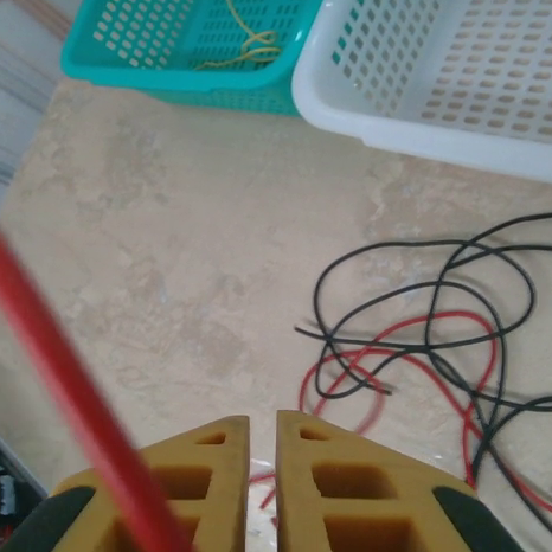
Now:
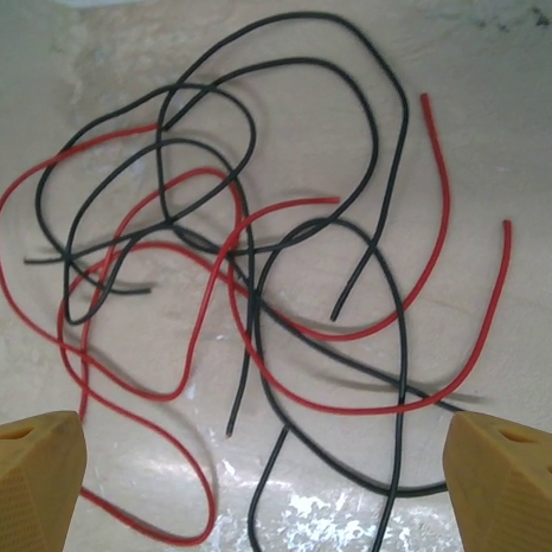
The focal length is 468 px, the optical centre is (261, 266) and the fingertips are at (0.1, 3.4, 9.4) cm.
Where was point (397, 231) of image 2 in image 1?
out of view
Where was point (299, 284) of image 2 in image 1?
[529, 446]
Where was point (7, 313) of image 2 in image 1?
[262, 358]
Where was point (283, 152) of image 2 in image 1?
[551, 327]
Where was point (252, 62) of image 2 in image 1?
[547, 242]
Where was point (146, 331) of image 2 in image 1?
[373, 422]
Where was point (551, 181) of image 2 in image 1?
out of view
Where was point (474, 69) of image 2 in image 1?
out of view
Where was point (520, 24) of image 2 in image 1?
out of view
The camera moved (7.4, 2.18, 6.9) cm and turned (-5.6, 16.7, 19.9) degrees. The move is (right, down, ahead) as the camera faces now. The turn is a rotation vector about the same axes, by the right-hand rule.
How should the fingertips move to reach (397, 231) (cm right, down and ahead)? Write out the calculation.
In image 1: out of view, so can't triangulate
Estimated depth ≈ 23.0 cm
Right of the camera = (x − centre x) × depth / focal length = (397 − 261) × 23.0 / 468 = 6.7 cm
Down from the camera = (y − centre y) × depth / focal length = (231 − 266) × 23.0 / 468 = -1.7 cm
From the fingertips = (right, down, depth) − fingertips = (6.7, -1.7, 23.0) − (0.1, 3.4, 9.4) = (6.6, -5.1, 13.6) cm
Is that point where the fingertips would close? no
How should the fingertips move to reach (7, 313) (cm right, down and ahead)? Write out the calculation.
In image 1: (262, 358)
Lens distortion: small
Without the rotation = (262, 358) rotated by (5.6, -16.7, -19.9) degrees = (150, 332)
Shift in x = 150 − 7 = 143 px
Pixels from centre = 150 − 261 = -111 px
Depth = (focal length × move right − pixels from centre × move ahead) / shift = (468 × 7.4 − (-111) × 6.9) / 143 = (3463.2 − (-765.9)) / 143 = 4229.1 / 143 = 29.6 cm
Right of the camera = (x − centre x) × depth / focal length = (7 − 261) × 29.6 / 468 = -16.1 cm
Down from the camera = (y − centre y) × depth / focal length = (313 − 266) × 29.6 / 468 = 3.0 cm
From the fingertips = (right, down, depth) − fingertips = (-16.1, 3.0, 29.6) − (0.1, 3.4, 9.4) = (-16.2, -0.4, 20.2) cm
Is that point where the fingertips would close? no
